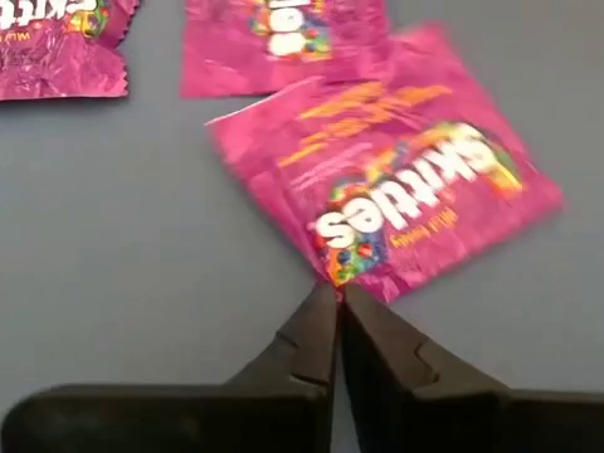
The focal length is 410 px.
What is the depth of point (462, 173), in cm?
12.3
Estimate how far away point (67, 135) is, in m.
0.134
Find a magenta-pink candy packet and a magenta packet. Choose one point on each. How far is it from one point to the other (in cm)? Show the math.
Magenta-pink candy packet: pixel (394, 178), depth: about 12.2 cm
Magenta packet: pixel (259, 43), depth: about 14.3 cm
Gap across the image: about 6.5 cm
Depth gap = 14.3 - 12.2 = 2.1 cm
Total distance = sqrt(gap across the image^2 + depth gap^2) = sqrt(6.5^2 + 2.1^2) = 6.8 cm
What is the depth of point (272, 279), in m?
0.117
